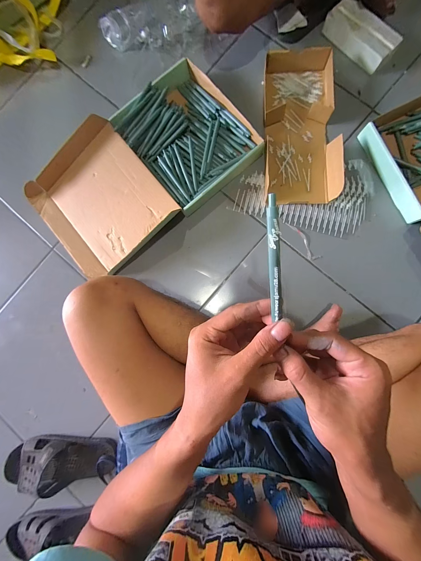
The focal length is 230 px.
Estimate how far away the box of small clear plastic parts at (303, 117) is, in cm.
56.7
